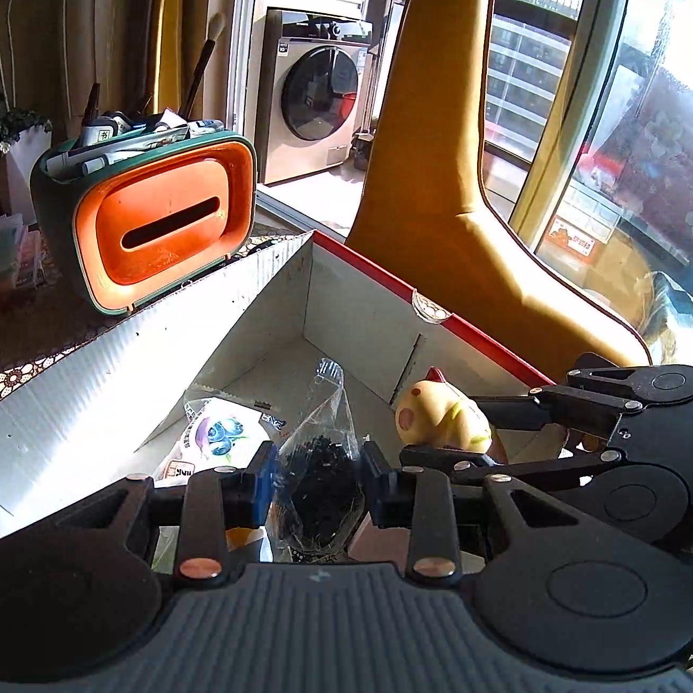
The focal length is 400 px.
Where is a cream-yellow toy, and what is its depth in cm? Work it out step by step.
Location: (436, 415)
Endpoints: (424, 444), (468, 397)
Span in the image = √((468 - 424)² + (444 - 397)²) = 64 px
Actual span ≈ 3.2 cm
Depth = focal length · actual span / span in the image = 400 · 3.2 / 64 = 20.0 cm
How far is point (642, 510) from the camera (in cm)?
8.3
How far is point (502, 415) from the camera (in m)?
0.193
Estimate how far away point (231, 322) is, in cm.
26.5
